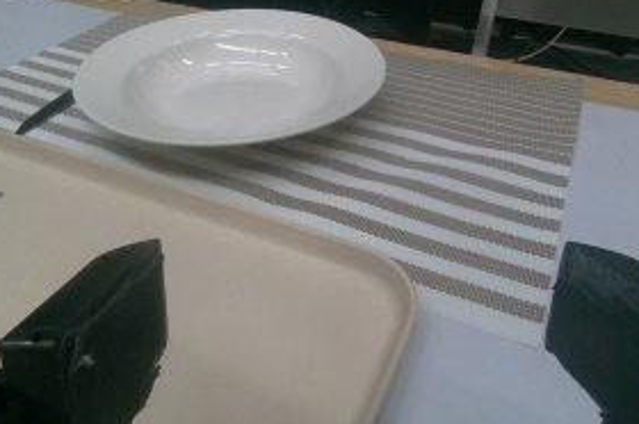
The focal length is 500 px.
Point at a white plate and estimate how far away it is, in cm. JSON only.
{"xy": [231, 78], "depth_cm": 39.2}
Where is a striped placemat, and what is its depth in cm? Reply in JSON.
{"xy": [427, 181], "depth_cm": 30.1}
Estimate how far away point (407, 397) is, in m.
0.198
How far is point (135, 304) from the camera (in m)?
0.079
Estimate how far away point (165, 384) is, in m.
0.201
